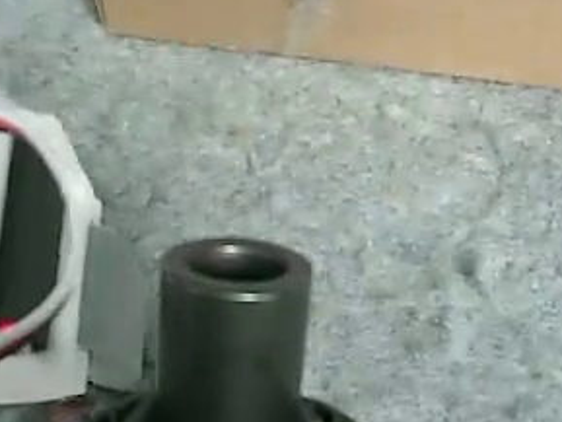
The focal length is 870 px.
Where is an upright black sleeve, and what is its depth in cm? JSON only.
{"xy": [228, 374], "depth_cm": 9.6}
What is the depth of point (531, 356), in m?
0.224
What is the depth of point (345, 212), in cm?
24.2
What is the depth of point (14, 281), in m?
0.145
